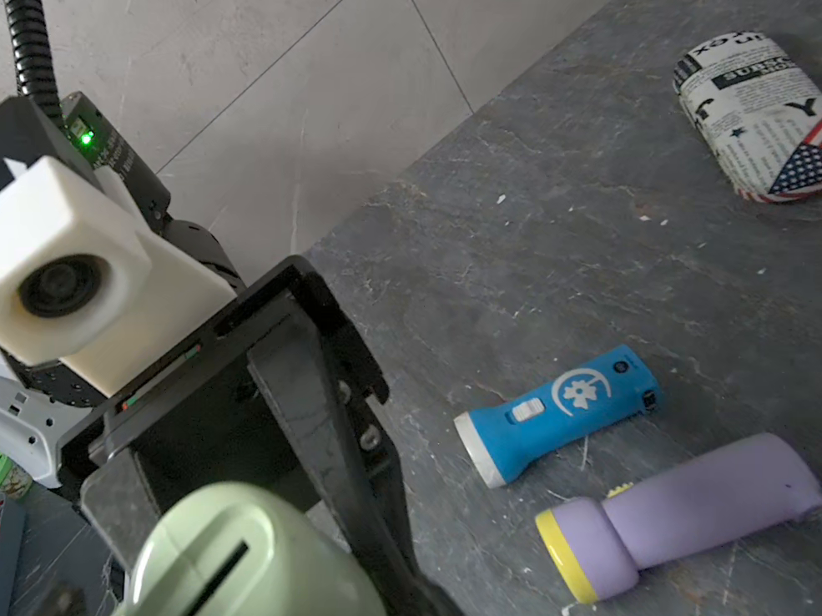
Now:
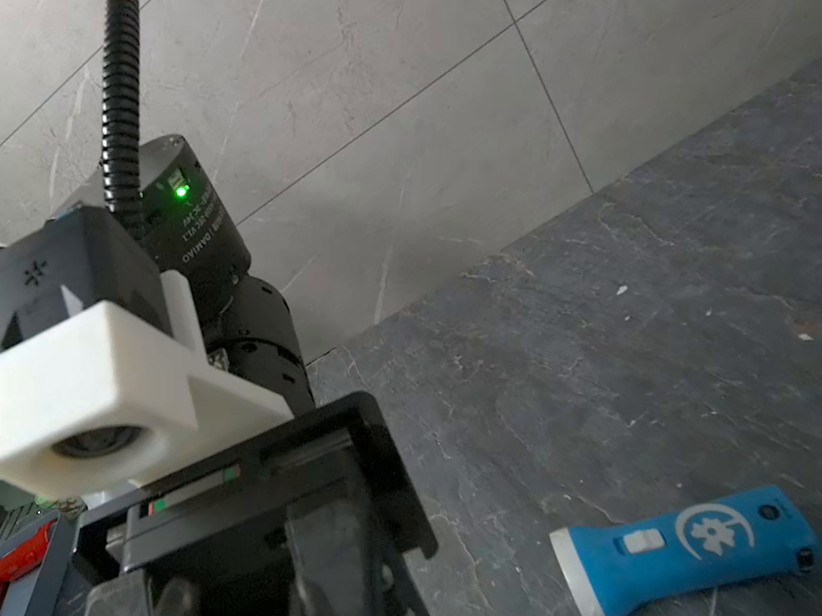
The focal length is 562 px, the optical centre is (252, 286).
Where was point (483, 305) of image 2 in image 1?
[386, 230]
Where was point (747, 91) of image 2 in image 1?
[595, 6]
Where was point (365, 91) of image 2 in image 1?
[256, 35]
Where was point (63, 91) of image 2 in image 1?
out of view
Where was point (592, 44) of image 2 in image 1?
out of view
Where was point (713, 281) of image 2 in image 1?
[574, 181]
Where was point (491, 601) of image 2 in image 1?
[413, 487]
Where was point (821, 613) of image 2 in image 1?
[662, 439]
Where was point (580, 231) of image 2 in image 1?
[464, 150]
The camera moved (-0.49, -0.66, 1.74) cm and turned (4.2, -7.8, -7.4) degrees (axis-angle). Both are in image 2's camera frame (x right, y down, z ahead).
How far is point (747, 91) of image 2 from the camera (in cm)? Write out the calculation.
Match in image 1: (595, 6)
Lens distortion: small, but non-square pixels can throw off triangulation
Estimated depth ≈ 61.0 cm
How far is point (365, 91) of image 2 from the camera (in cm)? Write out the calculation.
Match in image 1: (256, 35)
Lens distortion: small, but non-square pixels can throw off triangulation
Estimated depth ≈ 63.3 cm
